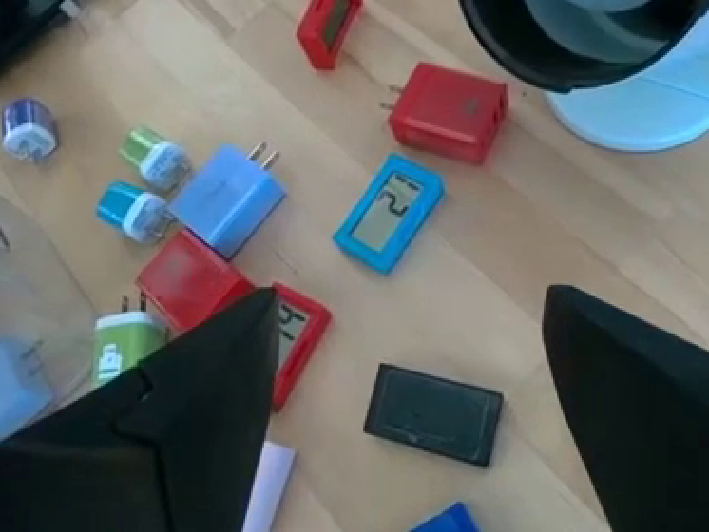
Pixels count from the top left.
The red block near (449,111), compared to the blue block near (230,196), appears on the right side in the image.
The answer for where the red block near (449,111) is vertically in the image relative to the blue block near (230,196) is up.
